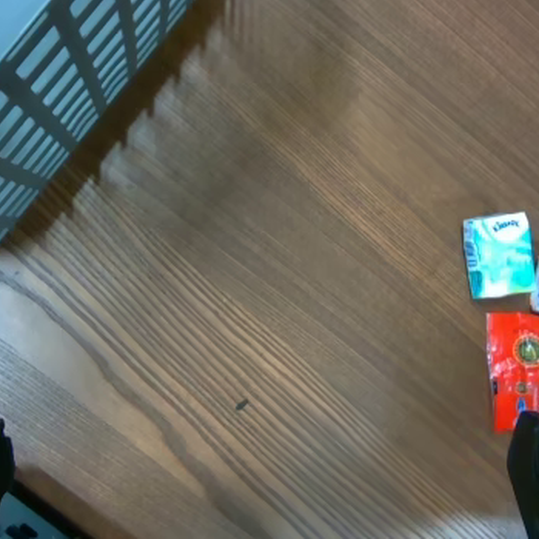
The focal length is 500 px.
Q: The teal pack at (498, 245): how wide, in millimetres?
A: 57
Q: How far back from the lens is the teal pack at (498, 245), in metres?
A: 0.438
